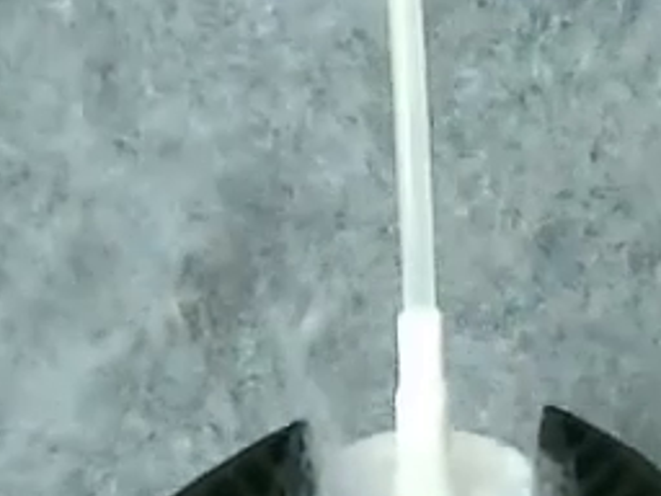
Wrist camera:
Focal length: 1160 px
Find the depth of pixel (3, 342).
That's 150 mm.
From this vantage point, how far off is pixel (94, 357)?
Maybe 149 mm.
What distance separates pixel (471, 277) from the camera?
Approximately 139 mm.
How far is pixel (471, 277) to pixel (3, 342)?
Somewhere around 59 mm.
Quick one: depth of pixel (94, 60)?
I'd say 134 mm.
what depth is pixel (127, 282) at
The depth is 144 mm.
